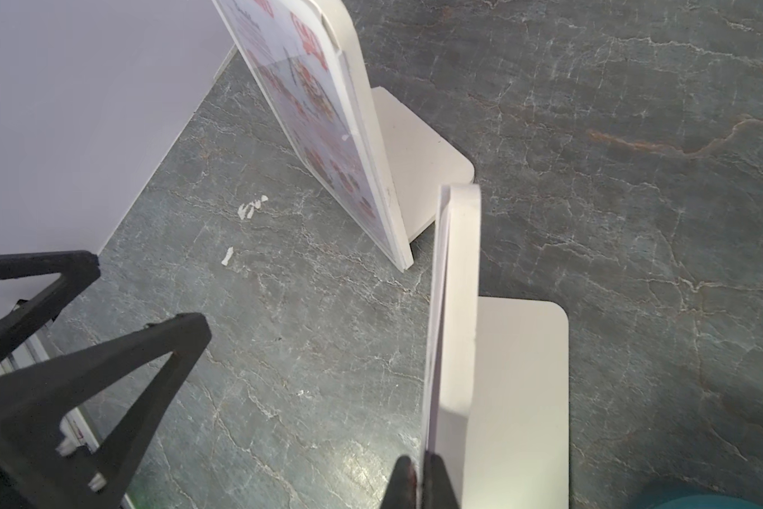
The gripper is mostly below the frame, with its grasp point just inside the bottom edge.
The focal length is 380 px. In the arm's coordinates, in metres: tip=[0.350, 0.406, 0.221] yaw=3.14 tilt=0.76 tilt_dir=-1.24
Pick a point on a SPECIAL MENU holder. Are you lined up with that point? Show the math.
SPECIAL MENU holder: at (380, 160)
Where the gripper would land if lowered straight down: (496, 407)
Gap right in the image ≈ -0.041 m
Gap up in the image ≈ 0.125 m
Image right, in the arm's axes = (cos(yaw), sin(yaw)) = (cos(3.14), sin(3.14)) = (-1.000, 0.002)
Image up, in the arm's axes = (-sin(yaw), cos(yaw)) = (-0.002, -1.000)
Move = gap right * image right + gap up * image up = -0.041 * (-1.000, 0.002) + 0.125 * (-0.002, -1.000) = (0.041, -0.125) m
Goal = tip + move = (0.350, 0.406) + (0.041, -0.125) = (0.391, 0.281) m
Distance to move = sqrt(0.041^2 + (-0.125)^2) = 0.132 m
Lined up (within 0.02 m)? 0.132 >= 0.02, so no
